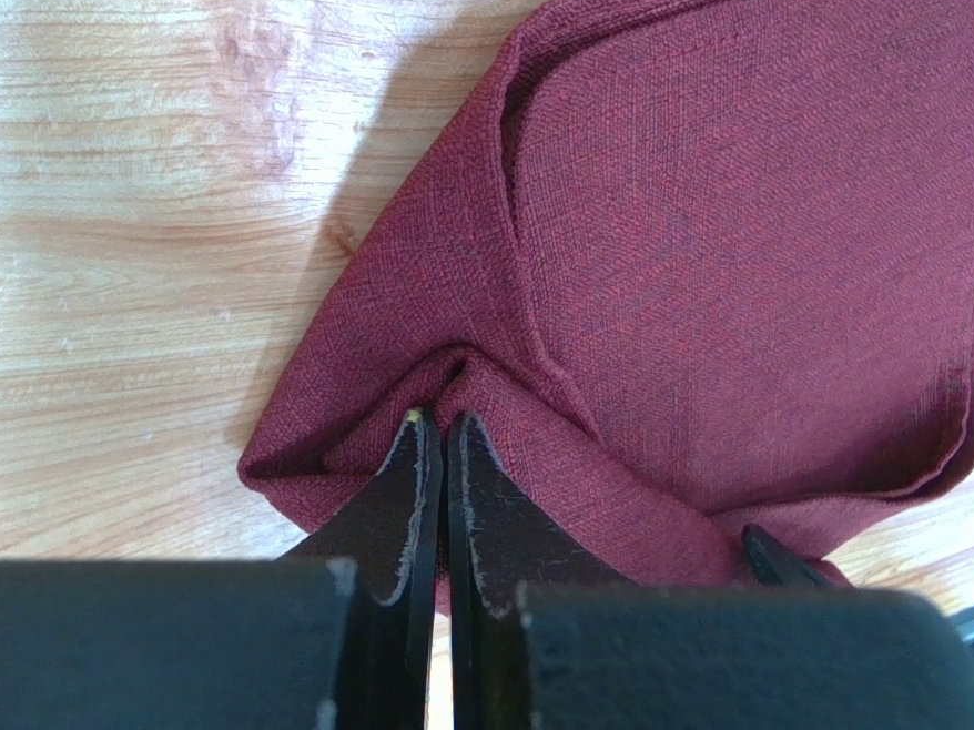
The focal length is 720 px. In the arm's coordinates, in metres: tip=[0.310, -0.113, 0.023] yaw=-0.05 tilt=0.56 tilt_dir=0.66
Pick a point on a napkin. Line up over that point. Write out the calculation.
Napkin: at (729, 233)
Where the gripper would land: (416, 390)
Error right in the picture ≈ 0.084 m
Error up in the picture ≈ 0.024 m
Picture right, in the arm's axes = (cos(yaw), sin(yaw)) = (cos(-0.05), sin(-0.05)) = (0.999, -0.050)
Picture up, in the arm's axes = (-sin(yaw), cos(yaw)) = (0.050, 0.999)
Move = error right × picture right + error up × picture up = 0.084 × (0.999, -0.050) + 0.024 × (0.050, 0.999) = (0.085, 0.020) m
Goal = tip + move = (0.310, -0.113) + (0.085, 0.020) = (0.395, -0.093) m
Distance to move = √(0.085² + 0.020²) = 0.087 m
Already lined up (within 0.02 m)? 0.087 ≥ 0.02, so no
